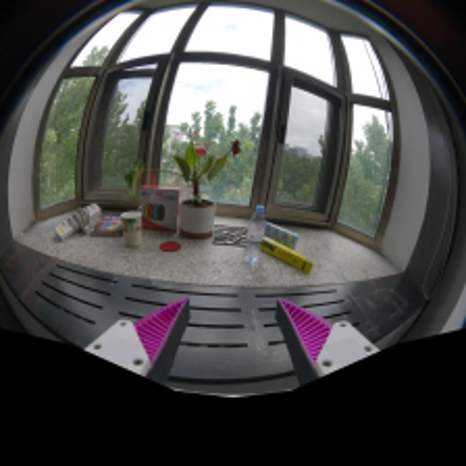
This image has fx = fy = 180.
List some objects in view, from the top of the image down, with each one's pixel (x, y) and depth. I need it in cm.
1. potted plant: [132, 179], 72.0 cm
2. red and white box: [159, 206], 82.3 cm
3. potted plant: [196, 219], 78.9 cm
4. white cup: [132, 221], 62.2 cm
5. clear plastic bottle: [256, 227], 64.6 cm
6. light blue box: [277, 234], 86.2 cm
7. yellow box: [271, 246], 77.5 cm
8. red round coaster: [169, 246], 71.6 cm

